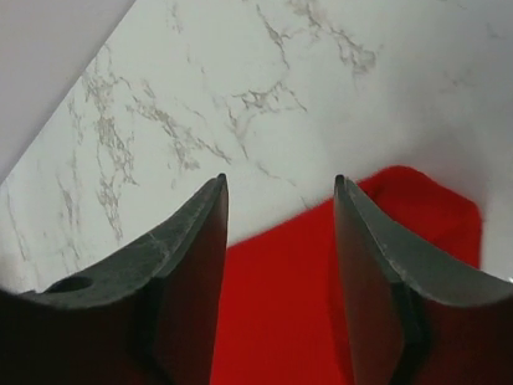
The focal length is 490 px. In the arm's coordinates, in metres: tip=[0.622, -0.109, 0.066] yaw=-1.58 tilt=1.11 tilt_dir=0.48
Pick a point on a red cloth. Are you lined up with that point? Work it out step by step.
Red cloth: pixel (281, 358)
Spot straight below the gripper: (371, 180)
Gap right in the picture ~ -0.052 m
Gap up in the picture ~ -0.082 m
Picture right, in the arm's axes = (cos(yaw), sin(yaw)) = (cos(-1.58), sin(-1.58)) = (-0.009, -1.000)
Picture up, in the arm's axes = (-sin(yaw), cos(yaw)) = (1.000, -0.009)
Move = gap right * picture right + gap up * picture up = -0.052 * (-0.009, -1.000) + (-0.082) * (1.000, -0.009) = (-0.082, 0.053) m
Target = tip + move = (0.622, -0.109) + (-0.082, 0.053) = (0.540, -0.056) m
Distance to move = sqrt((-0.082)**2 + 0.053**2) = 0.098 m
Lined up (within 0.02 m)? 0.098 >= 0.02, so no
